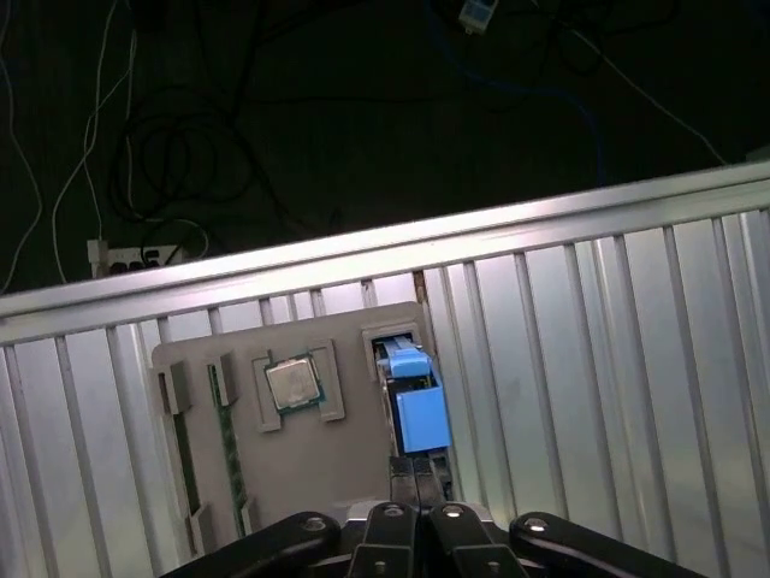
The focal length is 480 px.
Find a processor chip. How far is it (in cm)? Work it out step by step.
Location: (292, 379)
Endpoints: (286, 360), (300, 406)
Apparent span = sqrt((300 - 286)^2 + (406 - 360)^2) = 48 px
True span ≈ 3.5 cm
Distance = focal length * true span / apparent span = 480 * 3.5 / 48 = 35.0 cm
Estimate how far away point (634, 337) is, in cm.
37.1
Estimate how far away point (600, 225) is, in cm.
36.9
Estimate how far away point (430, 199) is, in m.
1.178
